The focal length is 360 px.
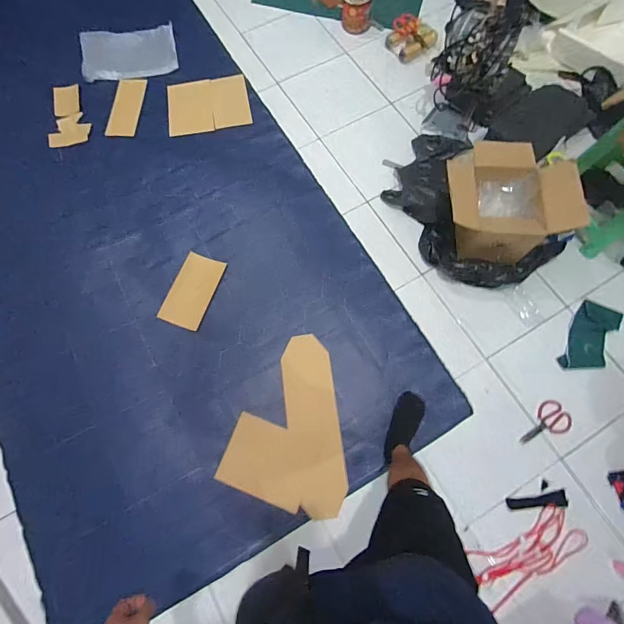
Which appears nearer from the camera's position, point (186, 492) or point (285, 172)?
point (186, 492)

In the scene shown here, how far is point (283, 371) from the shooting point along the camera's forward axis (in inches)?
52.72

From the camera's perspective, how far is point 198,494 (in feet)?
3.913

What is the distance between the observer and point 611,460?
4.145ft

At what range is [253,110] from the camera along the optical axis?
5.632ft

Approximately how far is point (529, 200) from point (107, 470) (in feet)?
5.800

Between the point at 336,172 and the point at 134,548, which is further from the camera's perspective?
the point at 336,172

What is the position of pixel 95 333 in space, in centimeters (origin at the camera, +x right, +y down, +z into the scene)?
(-83.6, 8.3, 138.2)

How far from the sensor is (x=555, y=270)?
1440 mm

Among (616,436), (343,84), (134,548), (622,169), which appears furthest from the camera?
(343,84)

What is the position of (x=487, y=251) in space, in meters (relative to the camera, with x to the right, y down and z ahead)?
(0.656, -0.226, 1.341)

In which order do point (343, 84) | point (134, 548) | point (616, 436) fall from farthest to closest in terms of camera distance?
point (343, 84)
point (616, 436)
point (134, 548)

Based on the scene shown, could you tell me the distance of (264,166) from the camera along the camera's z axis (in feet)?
5.323

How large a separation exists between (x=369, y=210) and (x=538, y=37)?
3.870 ft

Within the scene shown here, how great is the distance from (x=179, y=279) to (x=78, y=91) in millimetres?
1167

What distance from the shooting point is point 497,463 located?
4.147ft

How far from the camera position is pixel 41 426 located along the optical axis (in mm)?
1280

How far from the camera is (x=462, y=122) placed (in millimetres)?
1598

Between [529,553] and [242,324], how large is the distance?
4.115 ft

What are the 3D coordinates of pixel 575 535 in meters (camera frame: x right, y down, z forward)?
(0.868, 0.736, 1.179)

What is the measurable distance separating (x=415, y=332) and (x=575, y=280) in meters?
0.683

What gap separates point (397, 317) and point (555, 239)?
703mm

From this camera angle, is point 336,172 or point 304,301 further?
point 336,172
